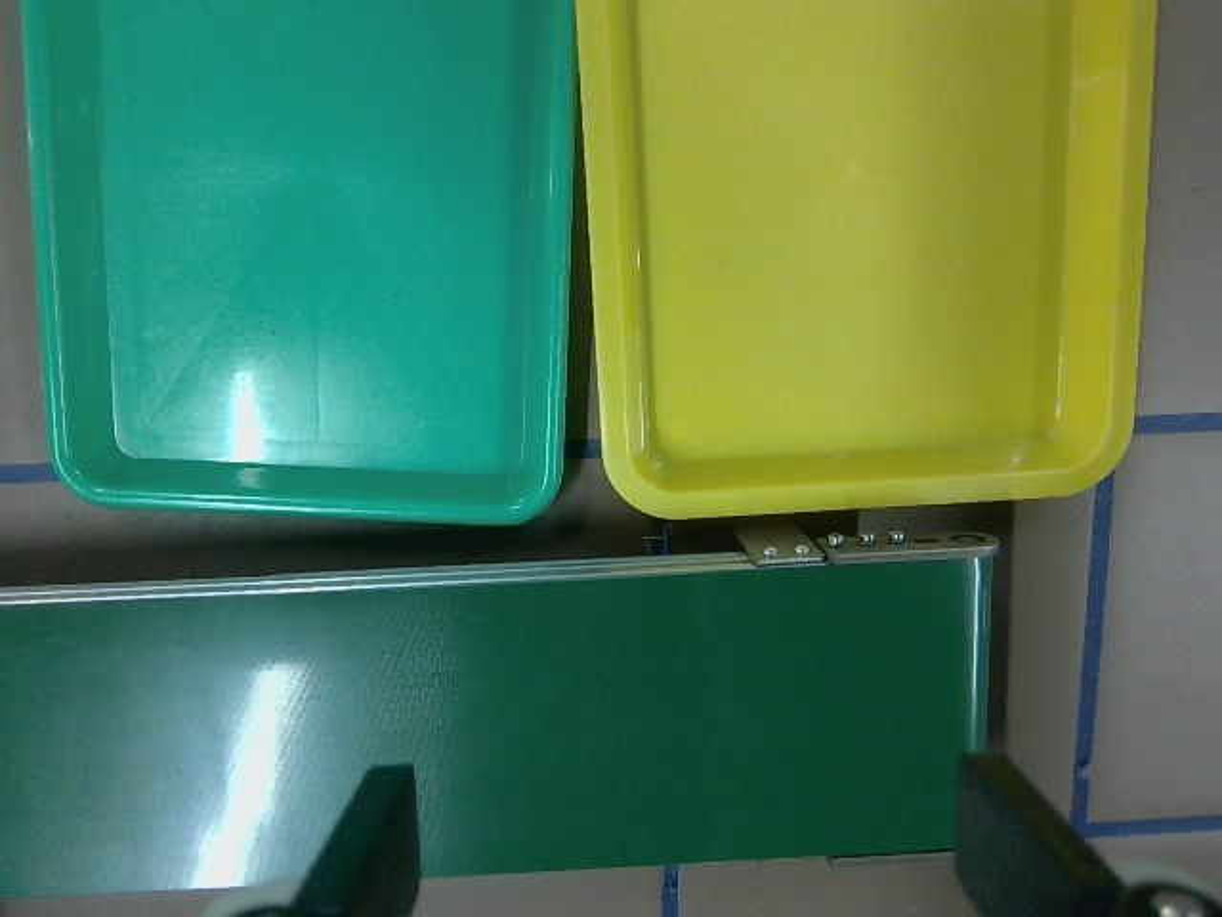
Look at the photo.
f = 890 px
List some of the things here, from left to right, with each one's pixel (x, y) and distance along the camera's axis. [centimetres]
1. green plastic tray: [294, 255], 44.0 cm
2. yellow plastic tray: [844, 255], 44.6 cm

